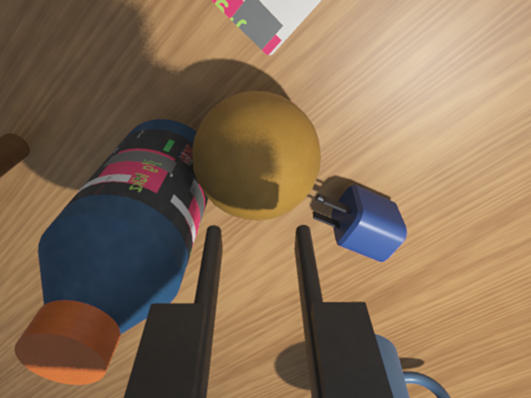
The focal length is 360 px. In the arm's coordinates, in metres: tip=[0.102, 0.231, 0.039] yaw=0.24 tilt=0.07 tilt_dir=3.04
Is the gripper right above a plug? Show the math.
Plug: pixel (365, 223)
Going straight down, the gripper lands at: (261, 205)
Offset right in the picture ~ 0.058 m
Offset up in the picture ~ -0.030 m
Picture right, in the arm's axes = (cos(yaw), sin(yaw)) = (cos(0.24), sin(0.24)) = (0.971, 0.238)
Picture up, in the arm's axes = (-sin(yaw), cos(yaw)) = (-0.238, 0.971)
Move = offset right * picture right + offset up * picture up = 0.058 * (0.971, 0.238) + (-0.030) * (-0.238, 0.971) = (0.063, -0.015) m
New position = tip + move = (0.102, 0.231) + (0.063, -0.015) = (0.165, 0.216) m
Length of the move = sqrt(0.063**2 + (-0.015)**2) = 0.065 m
Lined up (within 0.02 m)? 0.065 >= 0.02, so no
